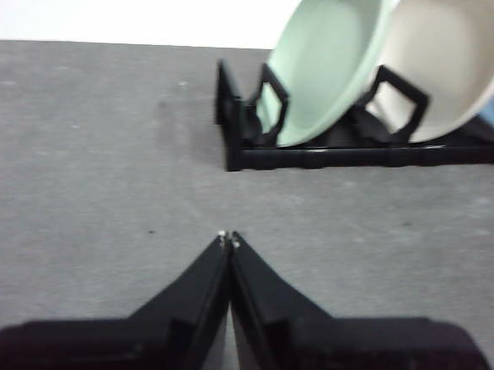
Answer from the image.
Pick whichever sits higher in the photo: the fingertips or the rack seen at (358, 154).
The rack seen at (358, 154).
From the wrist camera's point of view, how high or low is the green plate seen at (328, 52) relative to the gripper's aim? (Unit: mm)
Up 43 millimeters.
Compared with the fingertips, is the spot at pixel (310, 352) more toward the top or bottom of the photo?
Bottom.
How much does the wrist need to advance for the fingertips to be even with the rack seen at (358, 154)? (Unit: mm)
272 millimeters.
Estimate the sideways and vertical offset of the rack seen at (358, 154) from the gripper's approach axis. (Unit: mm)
Right 137 millimeters / down 58 millimeters.
